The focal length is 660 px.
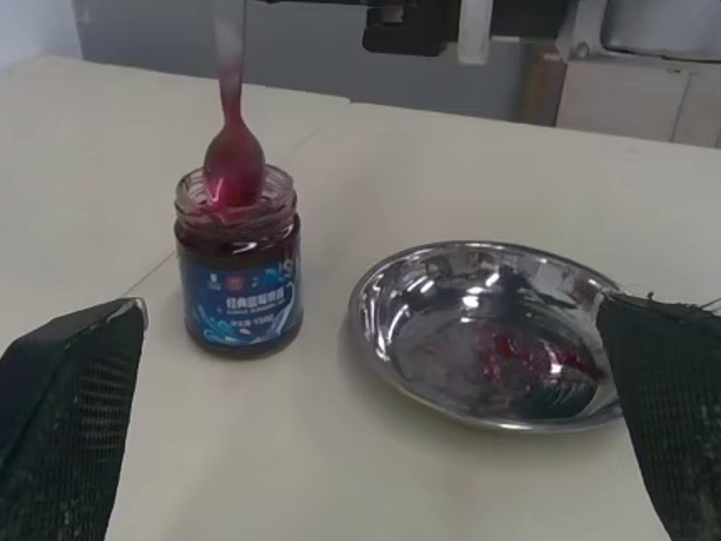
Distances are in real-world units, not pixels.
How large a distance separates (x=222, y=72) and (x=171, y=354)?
0.133 metres

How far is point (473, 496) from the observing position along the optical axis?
249 millimetres

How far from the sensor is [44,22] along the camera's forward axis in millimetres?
745

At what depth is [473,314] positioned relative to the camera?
0.341 meters

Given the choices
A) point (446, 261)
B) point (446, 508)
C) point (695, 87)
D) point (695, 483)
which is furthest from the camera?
point (695, 87)

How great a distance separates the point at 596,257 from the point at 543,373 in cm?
12.1

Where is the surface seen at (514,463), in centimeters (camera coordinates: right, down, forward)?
(6.0, 7.6, 26.4)

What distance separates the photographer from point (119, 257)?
37.3 cm

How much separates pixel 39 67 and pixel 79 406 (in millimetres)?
751

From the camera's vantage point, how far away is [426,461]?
0.263m

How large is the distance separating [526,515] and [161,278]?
0.222m

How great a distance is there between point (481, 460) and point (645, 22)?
16.7 cm

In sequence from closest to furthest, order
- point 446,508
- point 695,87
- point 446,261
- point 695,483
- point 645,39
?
point 695,483
point 645,39
point 446,508
point 446,261
point 695,87

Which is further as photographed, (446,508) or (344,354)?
(344,354)

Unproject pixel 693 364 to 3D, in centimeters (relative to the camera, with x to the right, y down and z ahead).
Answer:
(3.9, 1.1, 8.0)

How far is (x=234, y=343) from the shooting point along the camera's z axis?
299 mm

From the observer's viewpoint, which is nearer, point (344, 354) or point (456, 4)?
point (456, 4)

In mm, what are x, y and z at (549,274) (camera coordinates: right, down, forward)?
(96, 2, 345)

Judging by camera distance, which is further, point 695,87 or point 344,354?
point 695,87

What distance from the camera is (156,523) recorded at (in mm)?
230

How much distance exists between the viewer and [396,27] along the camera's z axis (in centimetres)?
22.5

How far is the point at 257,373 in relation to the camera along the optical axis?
0.988 ft

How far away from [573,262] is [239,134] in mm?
182
